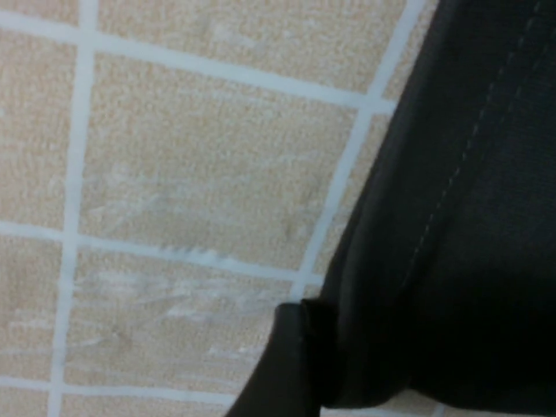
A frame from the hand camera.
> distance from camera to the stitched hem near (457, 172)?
98mm
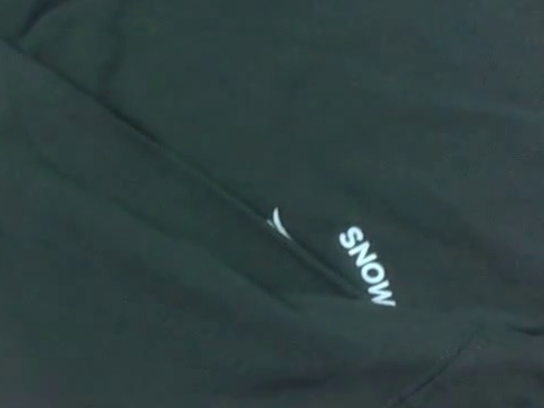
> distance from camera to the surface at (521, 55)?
438mm
